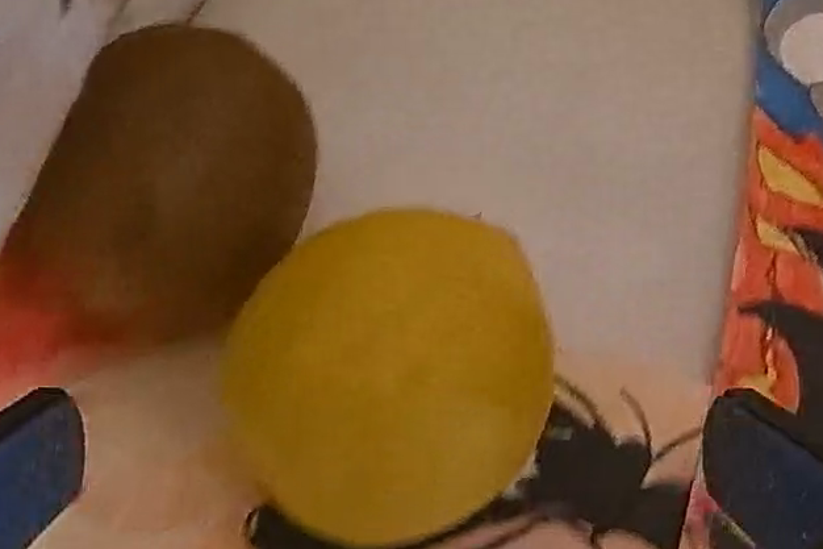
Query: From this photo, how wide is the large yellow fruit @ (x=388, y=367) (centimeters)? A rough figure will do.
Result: about 6 centimeters
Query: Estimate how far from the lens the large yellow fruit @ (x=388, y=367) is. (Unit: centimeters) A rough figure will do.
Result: about 15 centimeters
